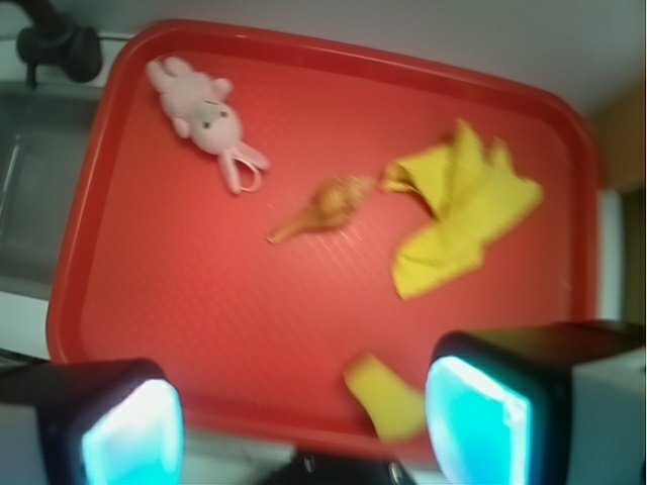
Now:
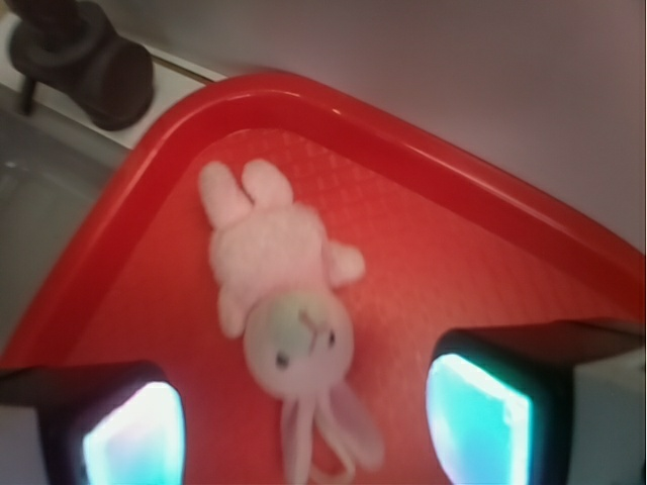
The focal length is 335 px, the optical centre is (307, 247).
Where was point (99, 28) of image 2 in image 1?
[71, 23]
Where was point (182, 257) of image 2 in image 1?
[150, 124]
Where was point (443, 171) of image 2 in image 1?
[266, 43]
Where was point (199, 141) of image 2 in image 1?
[139, 69]
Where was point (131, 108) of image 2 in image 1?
[96, 63]
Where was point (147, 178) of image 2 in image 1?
[119, 92]
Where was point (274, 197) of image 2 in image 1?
[185, 72]
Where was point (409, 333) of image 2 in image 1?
[273, 122]
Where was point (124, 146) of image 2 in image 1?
[98, 86]
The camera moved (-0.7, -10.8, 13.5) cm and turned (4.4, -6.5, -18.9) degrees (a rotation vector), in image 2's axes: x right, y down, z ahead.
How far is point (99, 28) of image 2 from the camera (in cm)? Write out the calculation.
Match in image 1: (71, 23)
Lens distortion: too large to triangulate
Estimated depth ~ 12.2 cm
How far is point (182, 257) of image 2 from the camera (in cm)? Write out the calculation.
Match in image 1: (150, 124)
Lens distortion: small
Corrected for the turn = (150, 124) rotated by (-4.4, 6.5, 18.9) degrees = (238, 121)
Parallax in y = 121 - 257 = -136 px
Pixels from centre = 121 - 247 = -126 px
Depth = (focal length * move down - pixels from centre * move ahead) / parallax = (335 * (-10.8) - (-126) * 13.5) / (-136) = (-3618 - (-1701)) / (-136) = -1917 / (-136) = 14.1 cm
